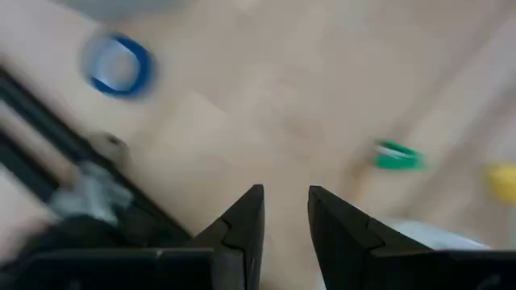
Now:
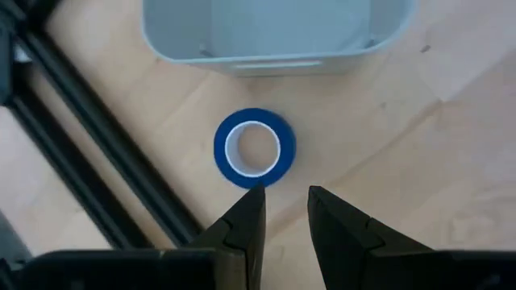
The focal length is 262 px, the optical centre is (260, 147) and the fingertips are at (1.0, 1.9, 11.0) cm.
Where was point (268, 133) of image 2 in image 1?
[130, 56]
